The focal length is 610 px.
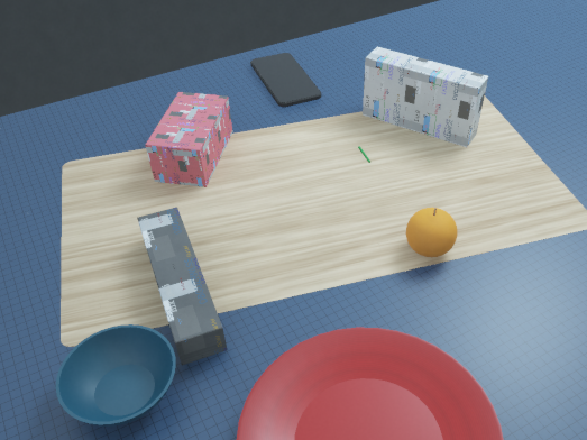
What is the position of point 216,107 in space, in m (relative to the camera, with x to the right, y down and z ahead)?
(-0.107, -0.156, 0.862)

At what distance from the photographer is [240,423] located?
0.55 metres

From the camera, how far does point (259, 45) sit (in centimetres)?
270.0

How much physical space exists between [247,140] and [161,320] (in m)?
0.34

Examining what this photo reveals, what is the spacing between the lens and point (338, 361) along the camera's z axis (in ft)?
1.99

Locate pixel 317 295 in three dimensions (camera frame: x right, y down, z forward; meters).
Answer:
(0.027, 0.086, 0.686)

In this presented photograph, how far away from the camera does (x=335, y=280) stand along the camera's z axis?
70.1cm

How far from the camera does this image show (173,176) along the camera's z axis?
832 millimetres

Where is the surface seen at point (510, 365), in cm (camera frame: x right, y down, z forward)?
(22.2, 14.9, 60.6)

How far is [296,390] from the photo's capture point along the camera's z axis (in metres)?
0.59

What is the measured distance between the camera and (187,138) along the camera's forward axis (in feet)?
2.66

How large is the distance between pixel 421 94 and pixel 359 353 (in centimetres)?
42.0

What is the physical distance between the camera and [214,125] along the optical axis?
0.84 metres

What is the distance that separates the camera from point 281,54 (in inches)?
42.52
